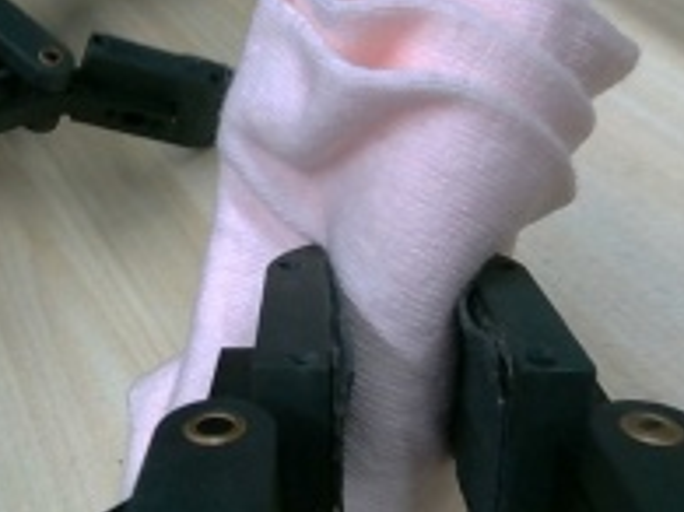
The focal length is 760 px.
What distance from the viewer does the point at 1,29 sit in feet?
0.509

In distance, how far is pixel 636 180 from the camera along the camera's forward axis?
0.529ft

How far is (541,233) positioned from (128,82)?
0.317 ft

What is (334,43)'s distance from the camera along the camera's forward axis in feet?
0.292

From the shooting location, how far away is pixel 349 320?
0.296ft

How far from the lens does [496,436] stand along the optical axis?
0.241 ft

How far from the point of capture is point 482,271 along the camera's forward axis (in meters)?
0.090

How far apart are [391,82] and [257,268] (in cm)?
3.2

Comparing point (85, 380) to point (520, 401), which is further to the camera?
point (85, 380)

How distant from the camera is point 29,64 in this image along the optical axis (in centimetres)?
15.5

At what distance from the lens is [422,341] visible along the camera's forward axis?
8.7 centimetres

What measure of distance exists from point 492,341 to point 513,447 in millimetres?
11

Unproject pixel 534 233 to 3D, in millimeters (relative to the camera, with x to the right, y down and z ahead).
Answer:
(40, -5, 161)

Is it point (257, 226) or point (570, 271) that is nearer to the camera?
point (257, 226)

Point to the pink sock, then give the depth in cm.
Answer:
(408,142), 8.5 cm

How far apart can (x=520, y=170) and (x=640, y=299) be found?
7.7cm

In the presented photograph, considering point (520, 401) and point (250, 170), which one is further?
point (250, 170)

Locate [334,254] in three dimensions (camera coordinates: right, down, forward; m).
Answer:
(-0.001, 0.000, 0.094)
